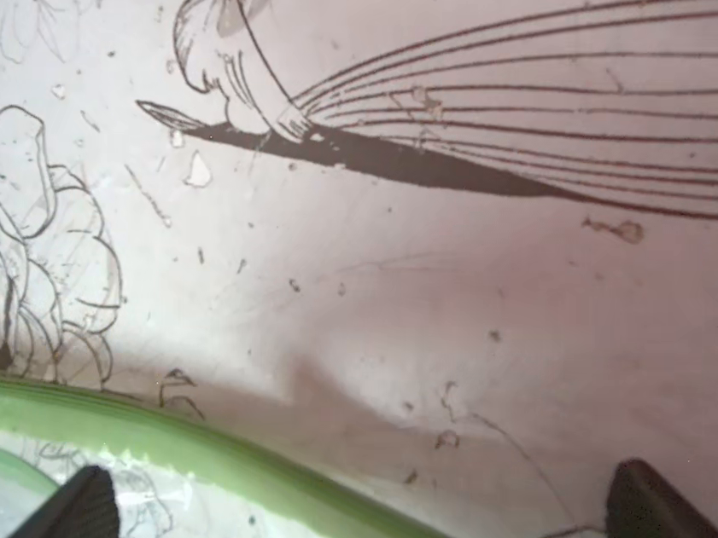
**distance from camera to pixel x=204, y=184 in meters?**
~0.131 metres

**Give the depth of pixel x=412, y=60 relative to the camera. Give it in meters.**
~0.110 metres

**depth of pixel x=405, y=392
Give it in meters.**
~0.118 metres

